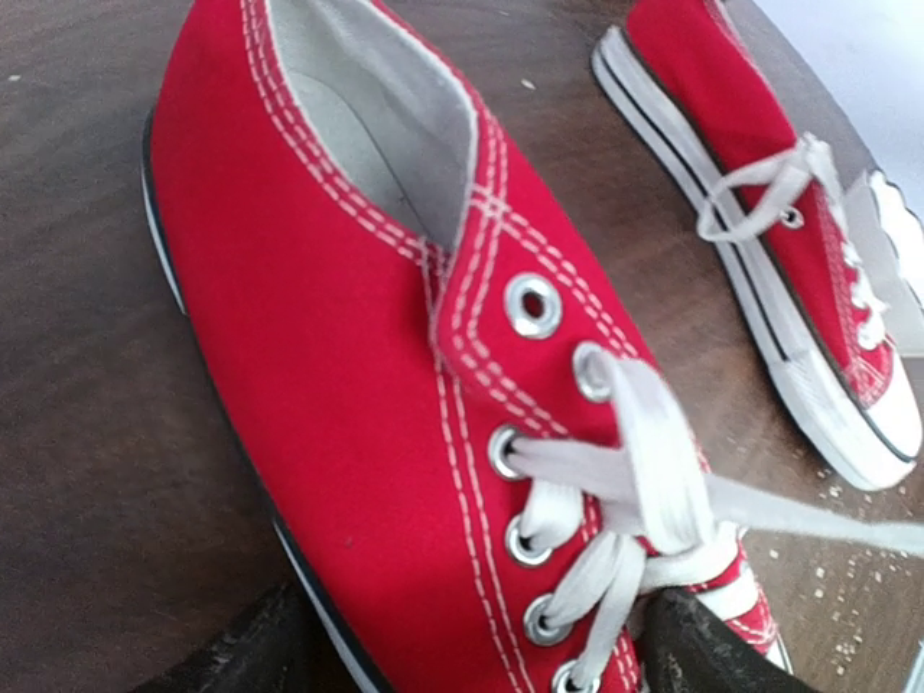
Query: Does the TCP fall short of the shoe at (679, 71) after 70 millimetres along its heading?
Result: yes
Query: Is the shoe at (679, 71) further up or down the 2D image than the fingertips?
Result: The shoe at (679, 71) is further up in the 2D image.
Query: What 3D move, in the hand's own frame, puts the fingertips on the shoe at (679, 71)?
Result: In the end effector's own frame, reaching the shoe at (679, 71) takes a move of 82 millimetres to the right, 128 millimetres up and 137 millimetres forward.
